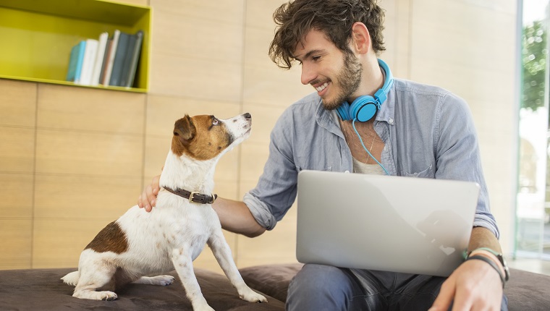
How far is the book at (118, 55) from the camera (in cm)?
333.0
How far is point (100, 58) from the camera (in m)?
3.275
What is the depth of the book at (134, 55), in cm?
338.1
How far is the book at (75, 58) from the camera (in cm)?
328.5
